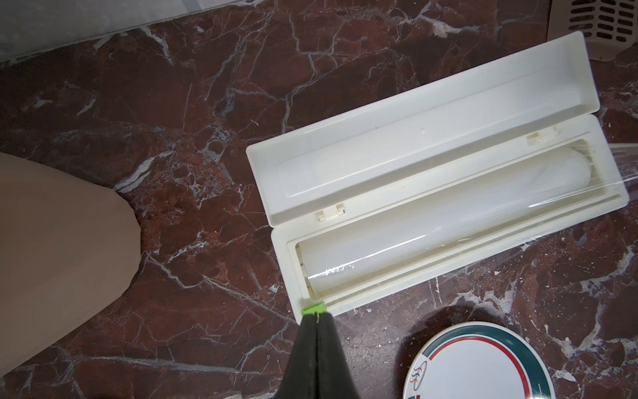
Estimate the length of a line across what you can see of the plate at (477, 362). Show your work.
Real size ~ 15.3 cm
Opposite edges: (414, 360), (541, 360)
Size in pixels = 541 - 414 = 127 px
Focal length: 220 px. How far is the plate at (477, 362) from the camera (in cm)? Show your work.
Depth = focal length * real size / size in pixels = 220 * 15.3 / 127 = 26.5 cm
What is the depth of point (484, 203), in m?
0.218
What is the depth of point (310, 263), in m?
0.210
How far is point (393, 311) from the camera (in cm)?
28.4
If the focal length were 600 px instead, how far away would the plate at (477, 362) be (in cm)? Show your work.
Depth = focal length * real size / size in pixels = 600 * 15.3 / 127 = 72.3 cm
